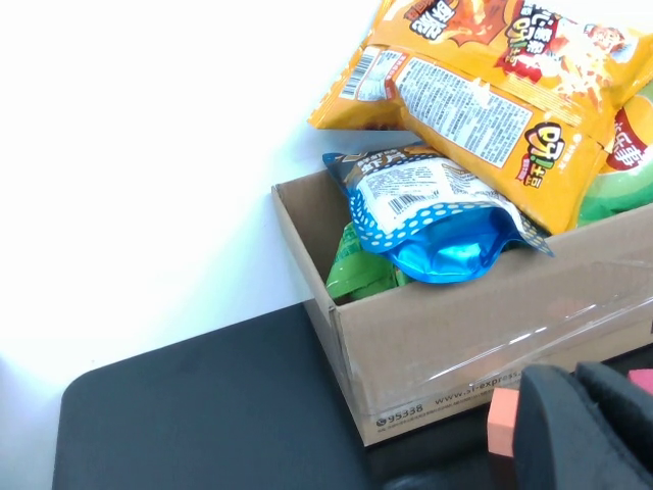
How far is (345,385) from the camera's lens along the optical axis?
50.1 cm

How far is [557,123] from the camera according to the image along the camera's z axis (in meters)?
0.437

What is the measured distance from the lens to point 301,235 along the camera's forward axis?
0.623 meters

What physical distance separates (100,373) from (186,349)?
0.308 ft

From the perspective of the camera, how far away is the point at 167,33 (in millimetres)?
506

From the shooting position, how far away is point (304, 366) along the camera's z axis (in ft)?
2.001

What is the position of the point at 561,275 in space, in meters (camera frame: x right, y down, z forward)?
(0.177, 0.016, 0.459)

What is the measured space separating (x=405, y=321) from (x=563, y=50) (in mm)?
223

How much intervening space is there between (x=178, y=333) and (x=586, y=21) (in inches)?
18.94

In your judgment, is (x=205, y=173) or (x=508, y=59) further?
(x=205, y=173)

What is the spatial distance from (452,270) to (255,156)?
0.814 ft

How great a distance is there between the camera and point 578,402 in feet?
0.307

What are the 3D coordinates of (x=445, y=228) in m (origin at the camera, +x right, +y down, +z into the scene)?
(0.081, -0.017, 0.408)

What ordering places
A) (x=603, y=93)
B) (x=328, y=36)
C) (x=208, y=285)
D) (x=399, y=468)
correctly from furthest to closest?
1. (x=208, y=285)
2. (x=328, y=36)
3. (x=399, y=468)
4. (x=603, y=93)

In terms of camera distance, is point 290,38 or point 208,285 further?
point 208,285

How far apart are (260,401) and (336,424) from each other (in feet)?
0.270

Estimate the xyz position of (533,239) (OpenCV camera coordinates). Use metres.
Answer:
(0.144, -0.010, 0.424)

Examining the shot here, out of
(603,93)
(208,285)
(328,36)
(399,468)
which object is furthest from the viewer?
(208,285)

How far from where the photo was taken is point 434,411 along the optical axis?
20.15 inches

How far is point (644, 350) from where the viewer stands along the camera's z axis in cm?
54.7

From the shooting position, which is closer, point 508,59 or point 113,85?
point 508,59

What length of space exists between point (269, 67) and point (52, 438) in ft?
1.546

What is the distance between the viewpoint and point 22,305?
1.971ft
